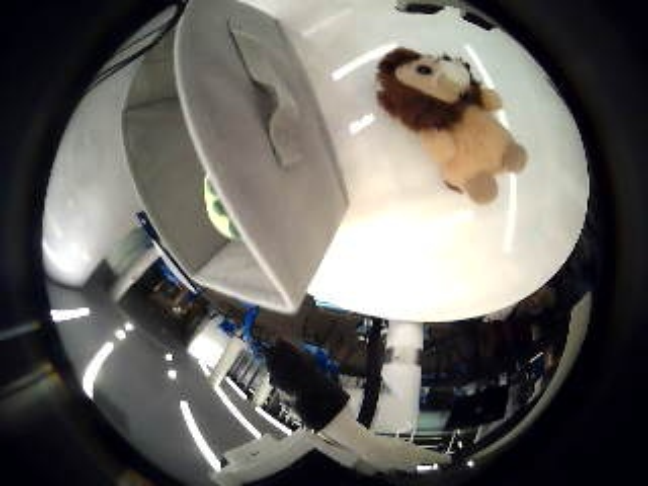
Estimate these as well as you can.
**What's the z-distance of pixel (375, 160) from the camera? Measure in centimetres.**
~16.2 centimetres

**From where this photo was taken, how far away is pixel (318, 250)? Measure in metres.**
~0.125 metres

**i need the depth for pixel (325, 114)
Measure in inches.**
~5.8 inches

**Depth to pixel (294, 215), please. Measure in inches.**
~3.9 inches

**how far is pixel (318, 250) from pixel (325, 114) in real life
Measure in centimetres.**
~15.8 centimetres

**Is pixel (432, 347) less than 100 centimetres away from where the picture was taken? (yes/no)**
no

